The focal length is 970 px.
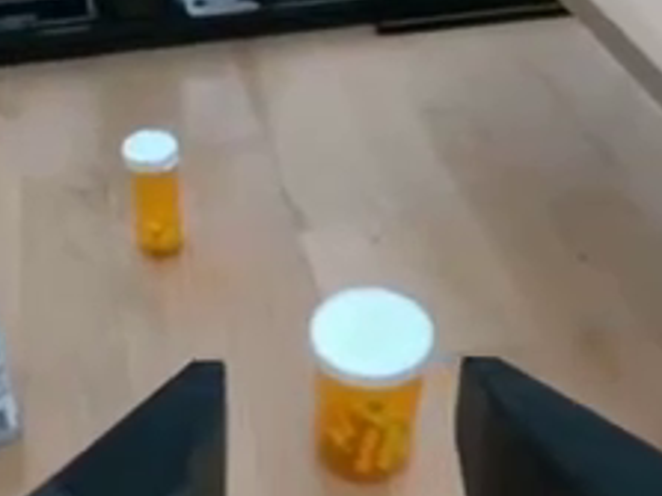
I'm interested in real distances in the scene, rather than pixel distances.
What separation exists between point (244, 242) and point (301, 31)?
225 mm

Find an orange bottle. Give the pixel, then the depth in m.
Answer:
[369,381], 0.338 m

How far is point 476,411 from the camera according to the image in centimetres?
10.0

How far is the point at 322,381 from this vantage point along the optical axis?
0.35 meters

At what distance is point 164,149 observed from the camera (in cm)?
44.2

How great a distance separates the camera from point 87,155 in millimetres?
542

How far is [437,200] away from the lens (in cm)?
51.9

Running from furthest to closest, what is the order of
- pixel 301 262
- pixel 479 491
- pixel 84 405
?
pixel 301 262 → pixel 84 405 → pixel 479 491

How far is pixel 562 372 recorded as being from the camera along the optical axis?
0.43m

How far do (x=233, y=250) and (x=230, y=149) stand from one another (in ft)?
0.29

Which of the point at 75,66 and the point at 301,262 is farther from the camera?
the point at 75,66

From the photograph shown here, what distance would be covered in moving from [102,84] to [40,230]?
147mm

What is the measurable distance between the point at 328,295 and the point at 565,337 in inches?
4.32

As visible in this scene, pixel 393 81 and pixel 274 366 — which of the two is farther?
pixel 393 81

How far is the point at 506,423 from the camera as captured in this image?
9.0 cm

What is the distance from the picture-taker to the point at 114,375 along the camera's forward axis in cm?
41.6

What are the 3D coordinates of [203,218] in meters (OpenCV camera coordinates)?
(-0.068, -0.016, 0.500)

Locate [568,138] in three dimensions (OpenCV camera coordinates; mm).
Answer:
(136, -64, 565)
